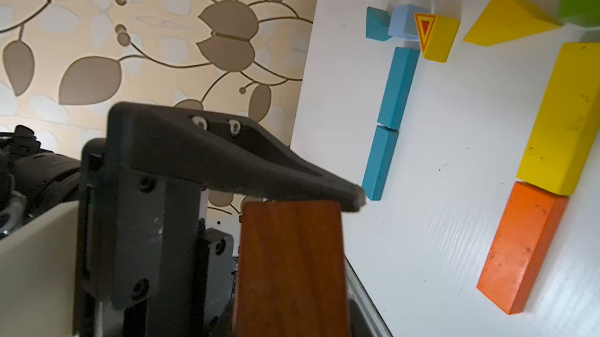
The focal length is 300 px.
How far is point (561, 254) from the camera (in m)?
0.20
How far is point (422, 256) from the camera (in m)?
0.31
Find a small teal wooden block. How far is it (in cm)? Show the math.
Location: (385, 138)
Edge pixels: (370, 199), (388, 128)
Span in the image = sqrt((388 - 370)**2 + (199 - 128)**2) = 73 px
True span ~ 8.6 cm
Distance from the camera = focal length * true span / span in the image = 300 * 8.6 / 73 = 35.3 cm
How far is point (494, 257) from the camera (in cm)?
22.9
